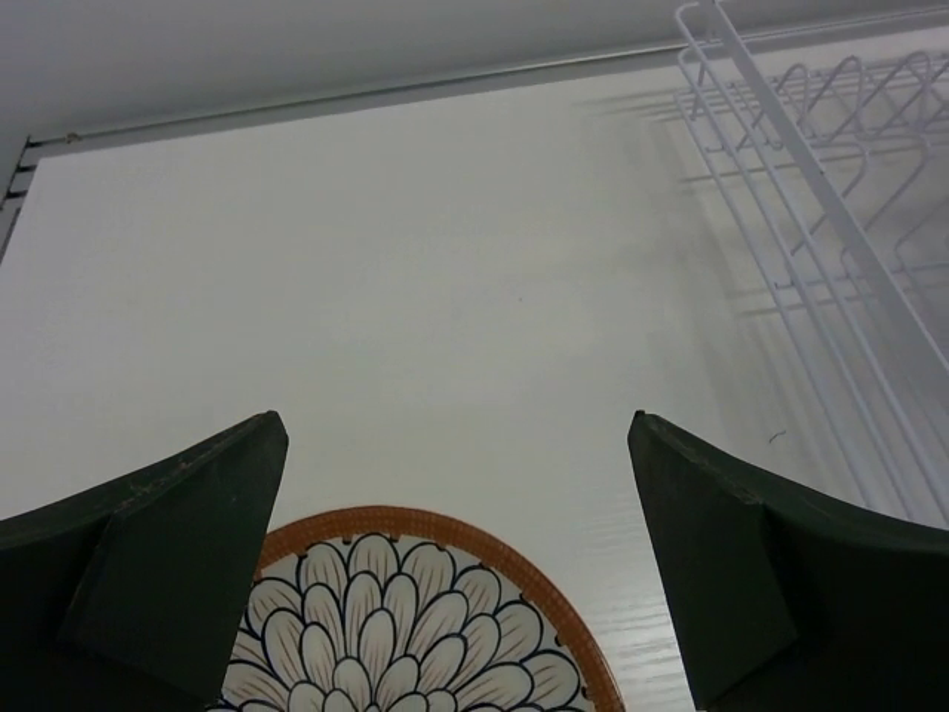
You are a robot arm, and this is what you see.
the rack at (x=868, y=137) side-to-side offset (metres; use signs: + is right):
+0.274
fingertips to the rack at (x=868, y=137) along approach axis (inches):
11.2
